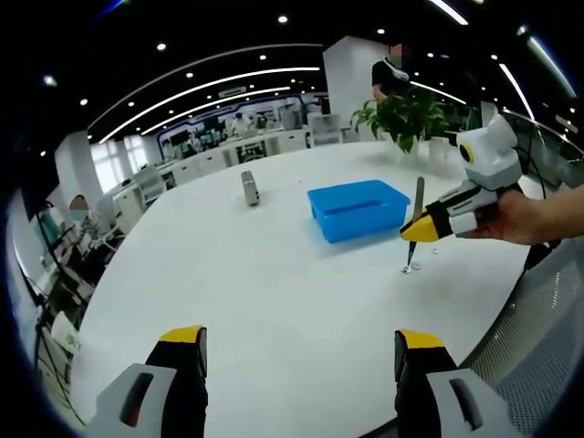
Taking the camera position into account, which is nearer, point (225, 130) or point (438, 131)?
point (438, 131)

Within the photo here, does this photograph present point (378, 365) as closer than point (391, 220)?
Yes

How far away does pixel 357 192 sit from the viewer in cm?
39.4

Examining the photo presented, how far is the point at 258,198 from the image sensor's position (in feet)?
1.57

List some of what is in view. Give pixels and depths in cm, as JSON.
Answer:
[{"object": "tweezers", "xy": [419, 196], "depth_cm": 19.9}]

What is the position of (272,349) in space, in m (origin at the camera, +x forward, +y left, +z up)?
(0.182, 0.033, -0.122)

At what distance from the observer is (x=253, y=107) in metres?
4.32

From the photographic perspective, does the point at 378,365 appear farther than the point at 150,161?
No

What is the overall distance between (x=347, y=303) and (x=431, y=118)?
67.6cm

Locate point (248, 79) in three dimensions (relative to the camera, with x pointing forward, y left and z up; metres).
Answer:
(3.759, 1.454, 4.258)

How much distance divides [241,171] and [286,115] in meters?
2.71

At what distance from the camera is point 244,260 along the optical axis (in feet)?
1.02

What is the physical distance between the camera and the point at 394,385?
12.7 centimetres

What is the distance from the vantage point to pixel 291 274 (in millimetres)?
274

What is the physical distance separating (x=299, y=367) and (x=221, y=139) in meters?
5.61

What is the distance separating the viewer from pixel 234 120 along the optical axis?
436.4 centimetres

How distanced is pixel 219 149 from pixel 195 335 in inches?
109.90

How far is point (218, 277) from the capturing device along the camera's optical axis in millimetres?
285
